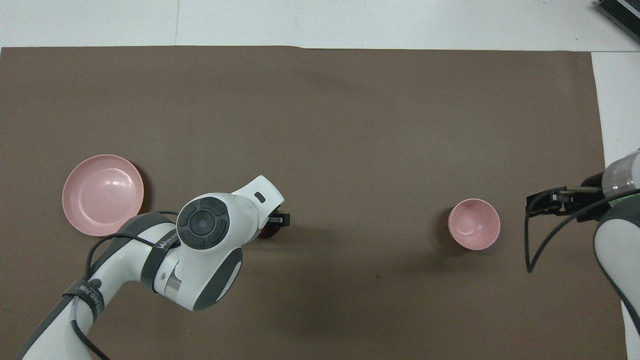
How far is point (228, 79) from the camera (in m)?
0.922
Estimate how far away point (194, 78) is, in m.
0.917
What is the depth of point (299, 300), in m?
0.843
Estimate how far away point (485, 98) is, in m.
0.920
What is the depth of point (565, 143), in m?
0.894
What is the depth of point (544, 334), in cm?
83.2
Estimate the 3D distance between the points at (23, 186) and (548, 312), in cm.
135.3
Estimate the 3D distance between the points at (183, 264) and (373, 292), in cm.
52.0
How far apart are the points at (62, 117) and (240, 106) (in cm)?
46.4
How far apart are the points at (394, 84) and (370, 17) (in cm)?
20.5
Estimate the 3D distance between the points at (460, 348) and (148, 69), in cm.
107.1
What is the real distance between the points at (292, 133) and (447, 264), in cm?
51.5
